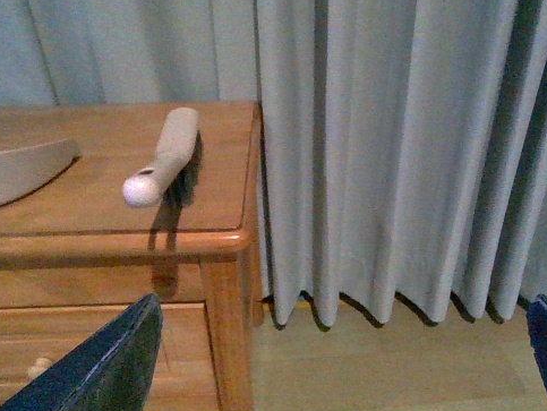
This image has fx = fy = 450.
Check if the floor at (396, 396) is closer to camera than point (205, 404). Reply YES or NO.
NO.
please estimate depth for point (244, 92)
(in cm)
75.4
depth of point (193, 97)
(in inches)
30.9
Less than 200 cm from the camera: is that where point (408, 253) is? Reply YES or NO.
YES.
